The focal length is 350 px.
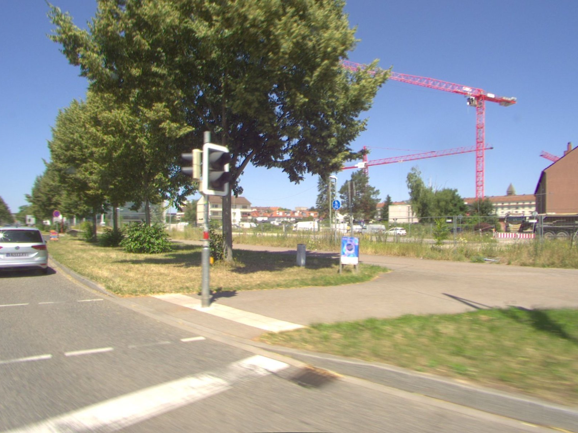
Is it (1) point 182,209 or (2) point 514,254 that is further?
(1) point 182,209

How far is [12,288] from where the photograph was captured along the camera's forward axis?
9504 mm

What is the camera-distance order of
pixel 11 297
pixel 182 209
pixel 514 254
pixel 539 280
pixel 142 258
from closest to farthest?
1. pixel 11 297
2. pixel 539 280
3. pixel 514 254
4. pixel 142 258
5. pixel 182 209

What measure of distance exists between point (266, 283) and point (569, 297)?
7314 mm

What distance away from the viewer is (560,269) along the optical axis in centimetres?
1249

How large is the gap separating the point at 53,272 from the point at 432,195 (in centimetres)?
6948

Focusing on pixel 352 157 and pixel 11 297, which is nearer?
pixel 11 297

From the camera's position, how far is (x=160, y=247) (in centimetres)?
2181

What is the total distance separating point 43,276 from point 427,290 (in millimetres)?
11996

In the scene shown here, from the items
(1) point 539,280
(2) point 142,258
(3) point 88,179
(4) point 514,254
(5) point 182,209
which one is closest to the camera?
(1) point 539,280

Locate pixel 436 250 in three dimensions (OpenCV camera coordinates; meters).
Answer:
(7.59, 1.66, 18.15)

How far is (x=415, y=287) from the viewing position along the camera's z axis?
9435mm

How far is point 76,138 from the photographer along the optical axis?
2639 cm

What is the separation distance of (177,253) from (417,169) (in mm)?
62209

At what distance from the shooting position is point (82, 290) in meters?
9.27

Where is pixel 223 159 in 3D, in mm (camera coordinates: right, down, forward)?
(-2589, -2191, 14166)

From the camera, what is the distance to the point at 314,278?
34.9 ft

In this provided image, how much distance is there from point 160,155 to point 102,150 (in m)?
10.4

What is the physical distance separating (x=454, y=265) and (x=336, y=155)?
246 inches

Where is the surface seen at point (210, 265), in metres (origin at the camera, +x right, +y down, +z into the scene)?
(-3.04, 1.84, 13.70)

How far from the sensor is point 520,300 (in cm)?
786

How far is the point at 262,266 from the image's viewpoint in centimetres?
1377
